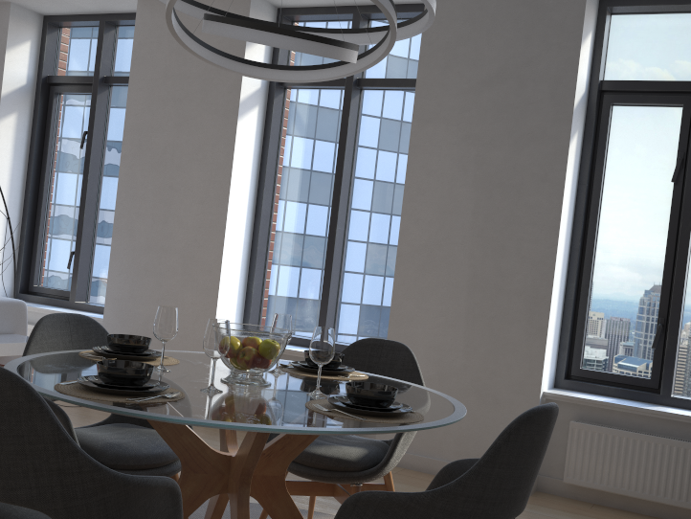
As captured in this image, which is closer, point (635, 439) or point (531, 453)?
point (531, 453)

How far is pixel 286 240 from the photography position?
6218 millimetres

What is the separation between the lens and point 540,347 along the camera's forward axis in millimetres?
4873

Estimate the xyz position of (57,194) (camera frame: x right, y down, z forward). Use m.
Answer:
(-2.42, -0.54, 7.25)

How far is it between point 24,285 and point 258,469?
5037mm

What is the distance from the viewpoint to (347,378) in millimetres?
3212

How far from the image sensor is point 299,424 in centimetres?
222

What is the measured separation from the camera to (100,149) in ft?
23.1

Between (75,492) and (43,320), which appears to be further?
(43,320)

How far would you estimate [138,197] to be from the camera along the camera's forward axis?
20.5 ft

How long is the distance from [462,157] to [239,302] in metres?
2.00

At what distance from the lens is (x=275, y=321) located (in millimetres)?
3155

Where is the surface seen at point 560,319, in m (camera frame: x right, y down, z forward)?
(1.31, 0.36, 5.12)

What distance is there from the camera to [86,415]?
5.76m

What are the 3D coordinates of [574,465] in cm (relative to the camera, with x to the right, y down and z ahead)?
(131, 118, 479)

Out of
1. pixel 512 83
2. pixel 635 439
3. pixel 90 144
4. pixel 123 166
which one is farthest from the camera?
pixel 90 144

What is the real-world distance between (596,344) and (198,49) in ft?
10.6

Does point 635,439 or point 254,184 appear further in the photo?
point 254,184

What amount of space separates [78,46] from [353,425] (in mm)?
5872

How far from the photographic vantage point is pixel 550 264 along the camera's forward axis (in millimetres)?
4877

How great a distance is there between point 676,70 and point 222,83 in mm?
2984

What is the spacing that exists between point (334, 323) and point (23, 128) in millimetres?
3237

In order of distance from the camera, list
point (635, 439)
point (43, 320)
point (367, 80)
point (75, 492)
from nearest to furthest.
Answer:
1. point (75, 492)
2. point (43, 320)
3. point (635, 439)
4. point (367, 80)
